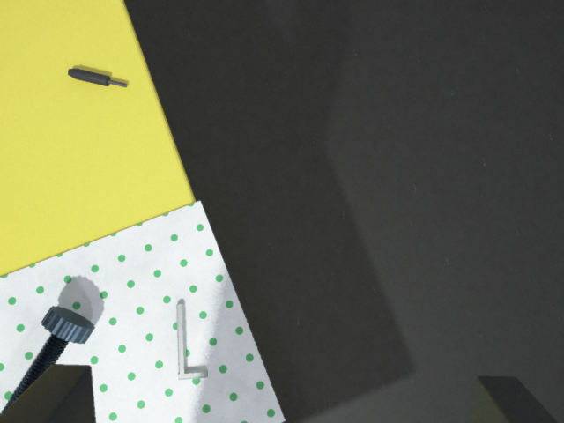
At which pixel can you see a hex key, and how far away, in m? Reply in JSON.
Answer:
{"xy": [182, 349], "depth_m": 0.372}

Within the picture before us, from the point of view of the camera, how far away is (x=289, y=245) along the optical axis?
1.182m

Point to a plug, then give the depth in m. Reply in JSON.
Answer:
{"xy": [93, 77], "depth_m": 0.410}

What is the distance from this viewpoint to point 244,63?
4.163 feet

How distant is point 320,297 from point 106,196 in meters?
0.840

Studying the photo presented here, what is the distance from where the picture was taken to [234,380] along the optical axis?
375 millimetres

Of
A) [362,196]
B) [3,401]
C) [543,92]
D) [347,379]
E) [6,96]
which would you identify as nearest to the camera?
[3,401]

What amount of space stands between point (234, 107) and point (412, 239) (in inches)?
24.20

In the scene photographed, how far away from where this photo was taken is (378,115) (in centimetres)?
126.1

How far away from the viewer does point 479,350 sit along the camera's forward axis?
1158 mm

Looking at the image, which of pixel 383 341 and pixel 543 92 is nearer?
pixel 383 341

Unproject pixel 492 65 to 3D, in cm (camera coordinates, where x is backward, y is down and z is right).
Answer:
(-130.7, -43.3, 62.4)

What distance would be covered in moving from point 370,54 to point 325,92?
182mm

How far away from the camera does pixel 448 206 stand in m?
1.223

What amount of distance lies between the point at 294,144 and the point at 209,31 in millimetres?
422

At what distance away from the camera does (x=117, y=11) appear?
0.434 m

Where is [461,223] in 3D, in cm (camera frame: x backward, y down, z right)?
(-121.7, 3.3, 49.6)

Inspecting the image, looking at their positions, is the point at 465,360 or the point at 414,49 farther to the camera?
the point at 414,49

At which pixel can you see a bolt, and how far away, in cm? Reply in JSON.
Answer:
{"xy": [62, 333], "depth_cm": 34.0}

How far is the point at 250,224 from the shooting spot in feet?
3.894
